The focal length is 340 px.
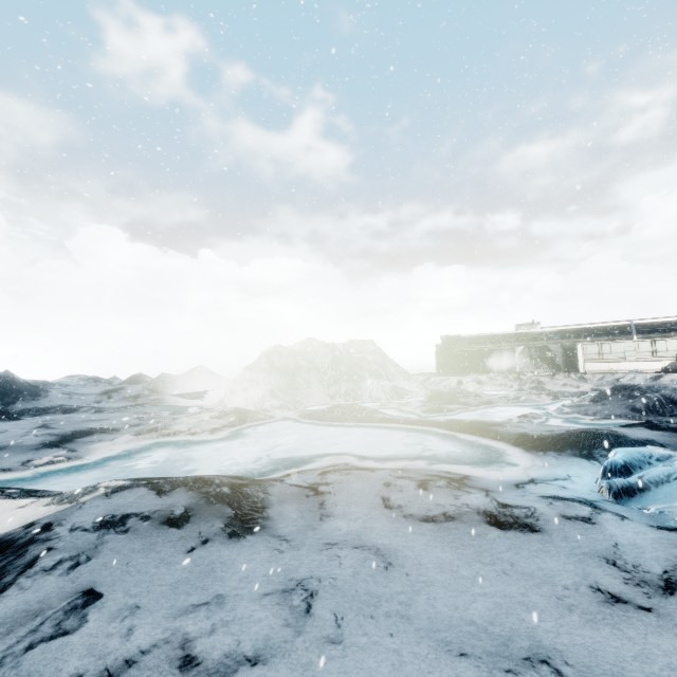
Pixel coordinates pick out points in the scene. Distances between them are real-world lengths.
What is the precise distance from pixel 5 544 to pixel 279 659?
6026mm

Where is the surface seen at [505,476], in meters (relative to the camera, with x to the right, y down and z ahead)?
(4.80, 3.98, 9.76)

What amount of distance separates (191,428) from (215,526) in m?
12.9

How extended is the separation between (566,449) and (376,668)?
10233mm

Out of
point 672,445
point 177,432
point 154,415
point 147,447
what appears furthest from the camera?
point 154,415

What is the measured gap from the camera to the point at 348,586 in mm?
4988

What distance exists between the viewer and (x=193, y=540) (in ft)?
20.6

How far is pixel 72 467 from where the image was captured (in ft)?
43.8

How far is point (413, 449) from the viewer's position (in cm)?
1397

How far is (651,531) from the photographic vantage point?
5836 mm

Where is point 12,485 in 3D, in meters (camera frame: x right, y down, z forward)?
(-11.45, 5.14, 11.88)

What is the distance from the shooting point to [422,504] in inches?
295

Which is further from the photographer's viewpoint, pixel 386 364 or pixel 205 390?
pixel 205 390

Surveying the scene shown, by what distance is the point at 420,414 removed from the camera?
20594 millimetres

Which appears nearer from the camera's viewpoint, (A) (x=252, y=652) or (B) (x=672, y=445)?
(A) (x=252, y=652)

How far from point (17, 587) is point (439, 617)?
614cm

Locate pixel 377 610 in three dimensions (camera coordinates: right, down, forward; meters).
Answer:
(0.52, 3.63, 4.52)

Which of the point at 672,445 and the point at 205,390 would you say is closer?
the point at 672,445

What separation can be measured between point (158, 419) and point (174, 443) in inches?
265

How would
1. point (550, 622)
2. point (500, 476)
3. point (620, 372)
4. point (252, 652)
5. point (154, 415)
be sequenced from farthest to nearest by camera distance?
point (620, 372)
point (154, 415)
point (500, 476)
point (550, 622)
point (252, 652)

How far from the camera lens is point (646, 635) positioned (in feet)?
13.1

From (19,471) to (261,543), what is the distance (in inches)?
486

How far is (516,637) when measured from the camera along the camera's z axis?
4047 millimetres
